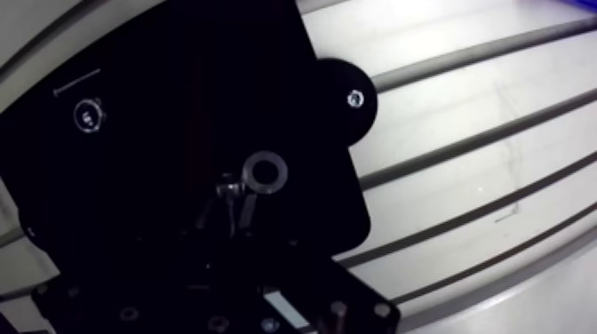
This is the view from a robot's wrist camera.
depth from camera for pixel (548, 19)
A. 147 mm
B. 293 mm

A

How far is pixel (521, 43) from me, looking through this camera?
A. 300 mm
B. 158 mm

B

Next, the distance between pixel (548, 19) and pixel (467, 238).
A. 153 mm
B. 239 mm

A

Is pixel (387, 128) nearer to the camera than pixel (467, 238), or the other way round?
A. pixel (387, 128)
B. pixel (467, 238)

A

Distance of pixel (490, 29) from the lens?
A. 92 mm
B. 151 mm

B

